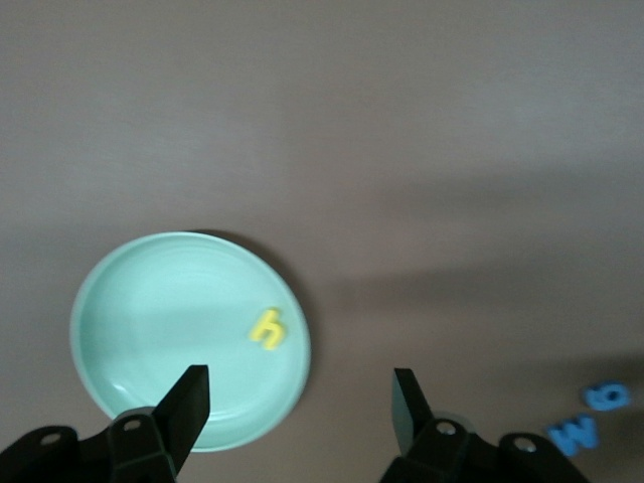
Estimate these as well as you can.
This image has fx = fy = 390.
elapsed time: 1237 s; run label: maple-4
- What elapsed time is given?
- 1237 s
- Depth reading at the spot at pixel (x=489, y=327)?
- The depth is 347 mm.
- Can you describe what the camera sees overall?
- The camera looks down on a plain grey-brown surface with a round, shallow dish on it and a small letter-shaped piece inside the dish. Two more letter-shaped pieces lie off to the right. Dark gripper fingers reach in from the bottom edge.
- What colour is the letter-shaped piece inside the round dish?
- Yellow
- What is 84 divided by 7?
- 12
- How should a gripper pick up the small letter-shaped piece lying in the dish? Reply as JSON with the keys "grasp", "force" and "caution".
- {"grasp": "pinch the piece from above across its narrow sides", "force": "light", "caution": "avoid pressing down on the dish or bumping its rim"}
